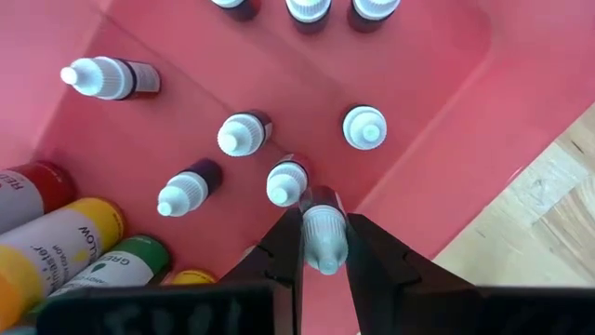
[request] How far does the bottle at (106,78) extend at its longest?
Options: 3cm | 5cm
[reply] 5cm
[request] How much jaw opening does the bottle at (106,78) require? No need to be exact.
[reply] 2cm.
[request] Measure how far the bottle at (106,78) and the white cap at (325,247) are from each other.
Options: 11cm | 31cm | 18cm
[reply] 11cm
